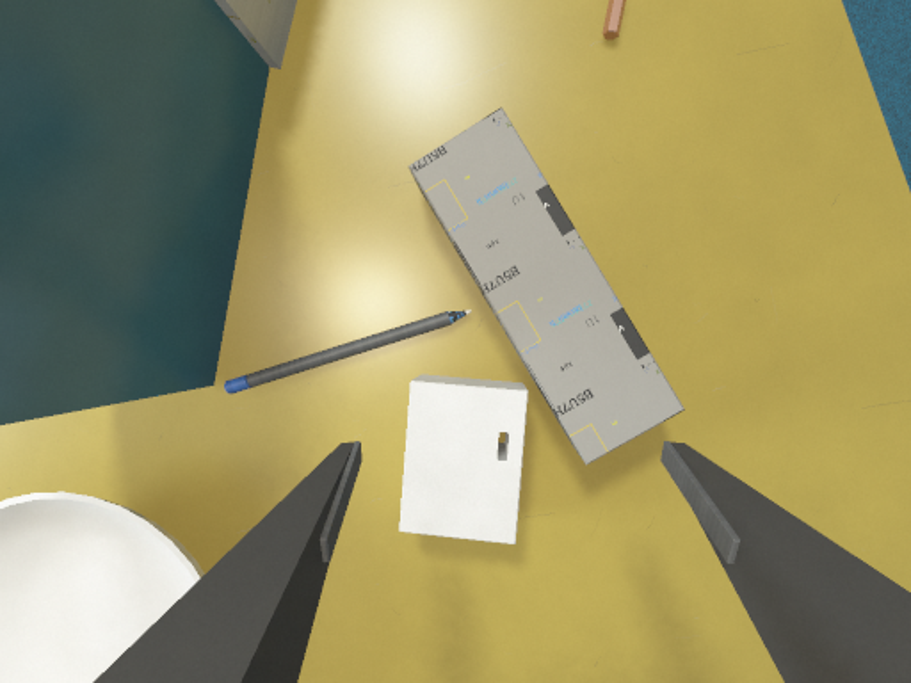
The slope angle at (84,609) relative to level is 0°.
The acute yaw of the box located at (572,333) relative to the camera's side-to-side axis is 59°.
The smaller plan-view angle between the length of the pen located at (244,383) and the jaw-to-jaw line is 17°.
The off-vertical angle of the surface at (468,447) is 90°.
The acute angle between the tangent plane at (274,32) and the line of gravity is 0°.
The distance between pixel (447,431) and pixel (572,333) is 3 inches.
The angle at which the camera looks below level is 86°.
